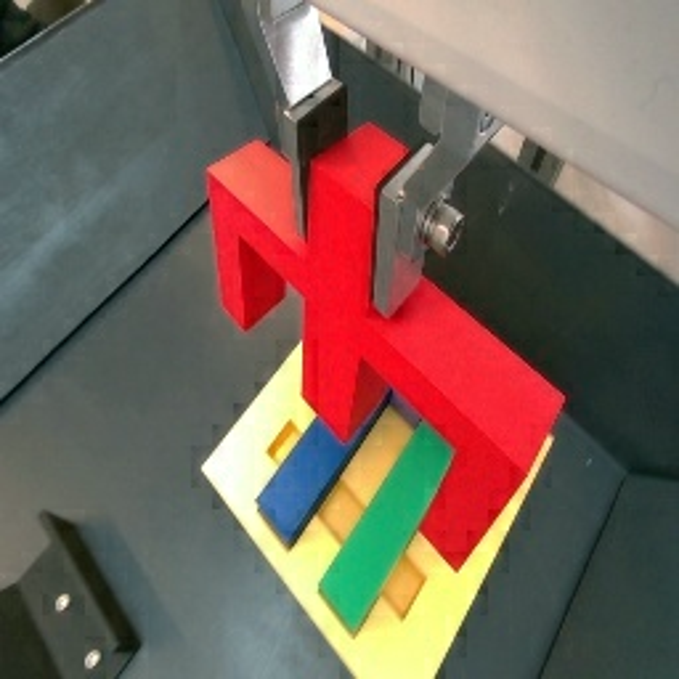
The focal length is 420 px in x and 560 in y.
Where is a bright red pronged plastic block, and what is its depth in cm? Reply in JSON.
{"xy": [492, 407], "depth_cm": 13.1}
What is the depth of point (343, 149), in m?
0.137
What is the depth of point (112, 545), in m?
0.404
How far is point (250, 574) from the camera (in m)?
0.392
